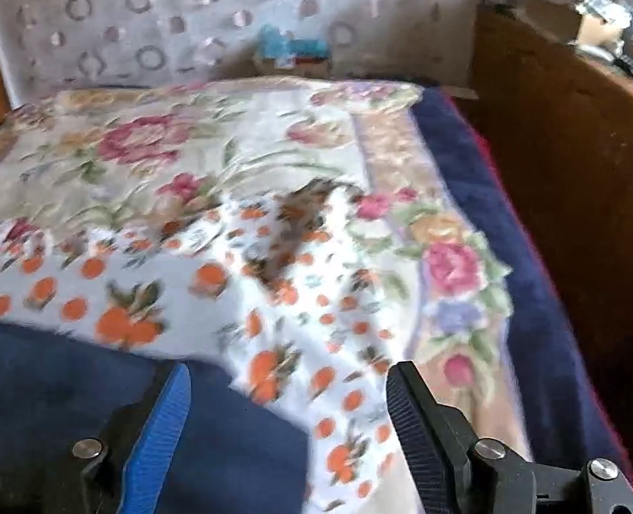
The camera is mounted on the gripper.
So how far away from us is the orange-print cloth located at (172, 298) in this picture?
30.3 centimetres.
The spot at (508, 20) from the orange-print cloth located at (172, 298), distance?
165.0 centimetres.
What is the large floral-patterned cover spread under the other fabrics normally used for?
Covering a bed
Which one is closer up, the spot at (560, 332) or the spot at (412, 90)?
The spot at (560, 332).
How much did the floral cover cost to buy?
Can't tell from the photo
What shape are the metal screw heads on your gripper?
The metal screw heads are round.
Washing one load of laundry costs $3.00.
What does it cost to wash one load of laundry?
Washing one load of laundry costs $3.00.
